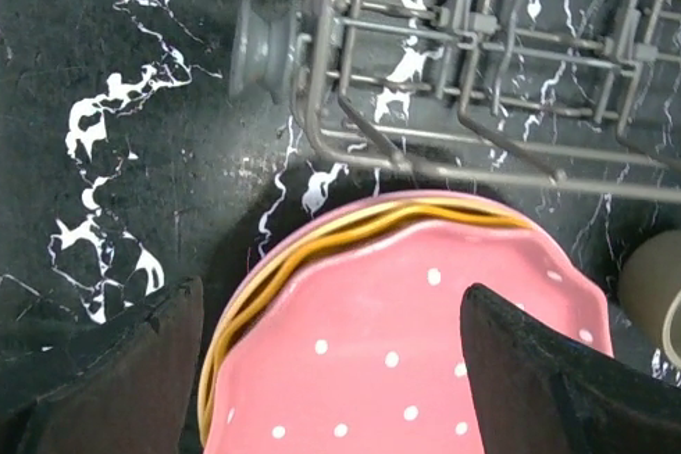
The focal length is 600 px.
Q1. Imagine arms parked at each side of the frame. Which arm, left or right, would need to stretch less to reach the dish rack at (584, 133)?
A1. right

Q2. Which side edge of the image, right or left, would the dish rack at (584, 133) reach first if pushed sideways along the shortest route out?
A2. right

